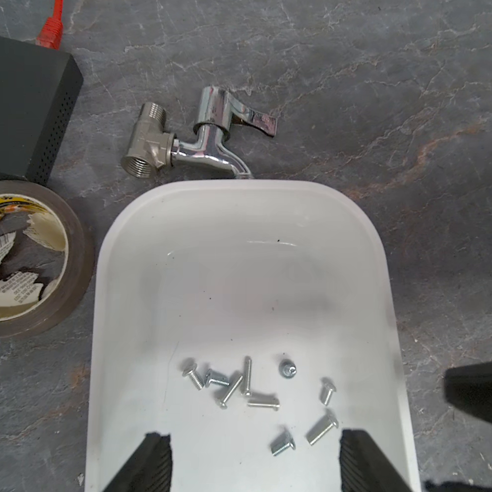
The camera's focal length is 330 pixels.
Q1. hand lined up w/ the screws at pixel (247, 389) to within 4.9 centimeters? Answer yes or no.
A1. No

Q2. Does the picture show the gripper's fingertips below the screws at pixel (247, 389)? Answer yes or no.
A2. Yes

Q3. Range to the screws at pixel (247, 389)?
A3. About 23 centimeters

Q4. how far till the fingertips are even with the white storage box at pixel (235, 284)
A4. About 15 centimeters

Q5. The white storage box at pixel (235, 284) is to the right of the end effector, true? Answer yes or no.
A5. No

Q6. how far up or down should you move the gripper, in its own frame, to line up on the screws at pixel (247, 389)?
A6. Down by 9 centimeters

